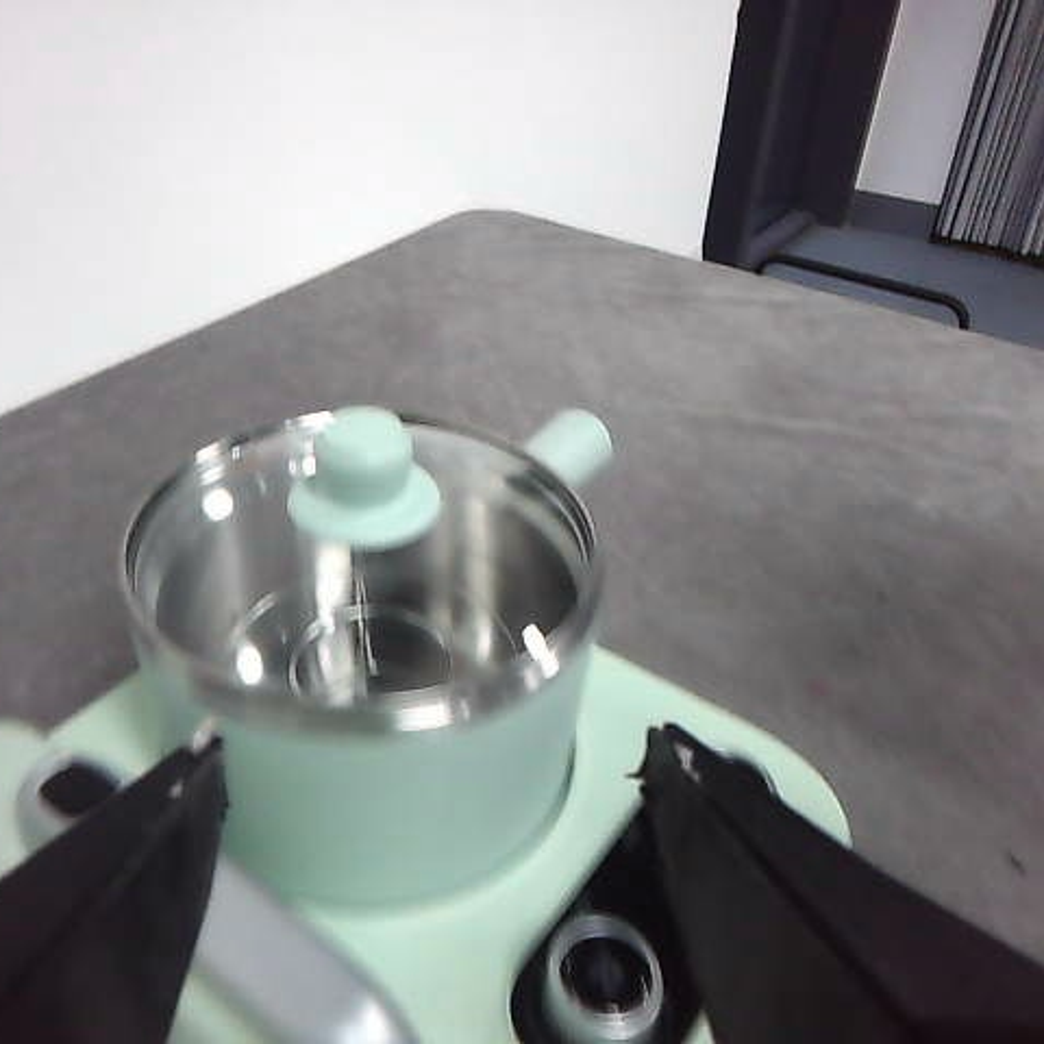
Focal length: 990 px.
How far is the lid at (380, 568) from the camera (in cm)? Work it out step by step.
Real size ≈ 15.4 cm
Endpoints: (127, 559), (599, 576)
Size in the image = sqrt((599 - 127)^2 + (576 - 559)^2) = 472 px
Depth = focal length * real size / size in the image = 990 * 15.4 / 472 = 32.3 cm
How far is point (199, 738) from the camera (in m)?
0.296
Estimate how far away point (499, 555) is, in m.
0.382
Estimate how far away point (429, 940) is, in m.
0.312
